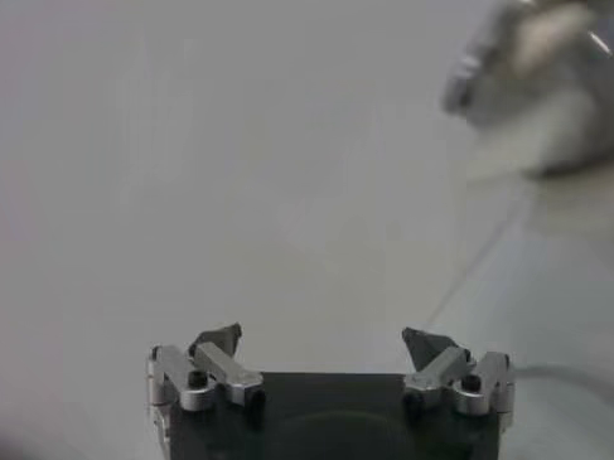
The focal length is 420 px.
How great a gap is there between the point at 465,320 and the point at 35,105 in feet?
2.01

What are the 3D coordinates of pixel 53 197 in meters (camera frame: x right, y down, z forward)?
(-0.341, -0.044, 0.554)

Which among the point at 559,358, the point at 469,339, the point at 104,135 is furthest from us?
the point at 104,135

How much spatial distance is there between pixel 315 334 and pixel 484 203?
29.9 cm

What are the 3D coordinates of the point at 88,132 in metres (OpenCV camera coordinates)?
(-0.284, -0.126, 0.538)

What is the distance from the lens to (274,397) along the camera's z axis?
0.500 feet

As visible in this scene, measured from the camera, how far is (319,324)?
0.59 meters

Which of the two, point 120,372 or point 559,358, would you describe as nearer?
point 559,358

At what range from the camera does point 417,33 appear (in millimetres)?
544

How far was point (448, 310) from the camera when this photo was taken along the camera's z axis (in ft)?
1.87

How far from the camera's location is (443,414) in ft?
0.47

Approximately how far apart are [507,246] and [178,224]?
43.3cm

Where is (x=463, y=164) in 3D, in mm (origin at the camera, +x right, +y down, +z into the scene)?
(215, -90, 569)

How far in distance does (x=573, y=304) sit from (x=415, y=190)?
246 millimetres

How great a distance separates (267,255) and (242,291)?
6.3cm

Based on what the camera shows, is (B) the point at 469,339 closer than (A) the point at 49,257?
Yes

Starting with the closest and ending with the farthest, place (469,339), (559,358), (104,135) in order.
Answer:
(559,358) → (469,339) → (104,135)

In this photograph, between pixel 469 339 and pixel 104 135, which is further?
pixel 104 135

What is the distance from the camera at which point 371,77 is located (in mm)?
550

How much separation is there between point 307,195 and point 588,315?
34.4cm

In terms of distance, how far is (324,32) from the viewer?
1.766ft

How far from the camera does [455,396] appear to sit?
5.83 inches

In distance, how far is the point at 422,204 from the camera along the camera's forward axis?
573 millimetres
